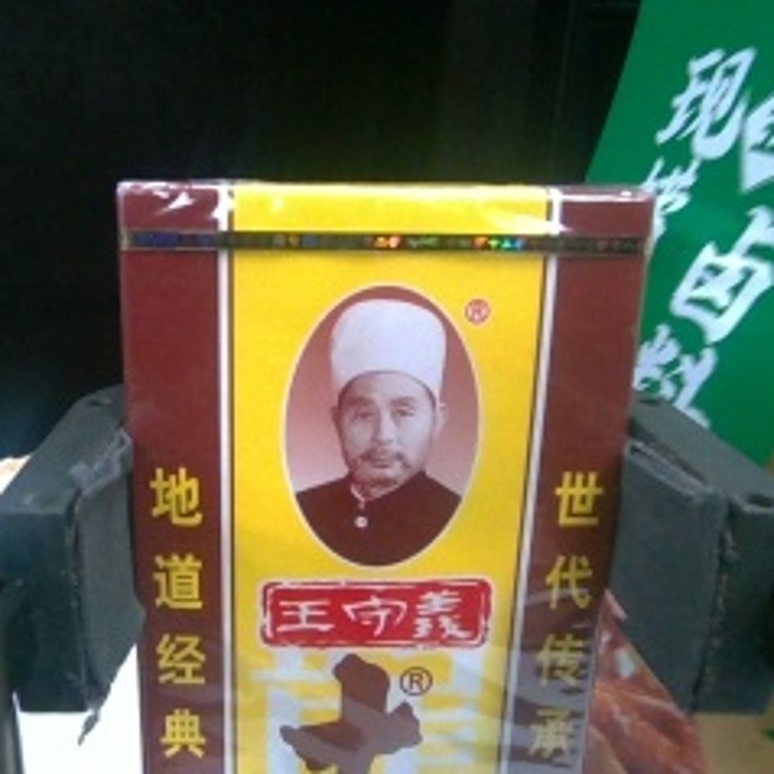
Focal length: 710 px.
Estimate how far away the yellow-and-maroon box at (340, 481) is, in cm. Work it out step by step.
Real size ≈ 5.7 cm
Edge pixels: (134, 481), (616, 481)
Size in pixels = 616 − 134 = 482 px
Distance = focal length × real size / size in pixels = 710 × 5.7 / 482 = 8.4 cm
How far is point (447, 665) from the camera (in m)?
0.090
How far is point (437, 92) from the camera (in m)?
1.303
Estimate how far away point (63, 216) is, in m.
1.083
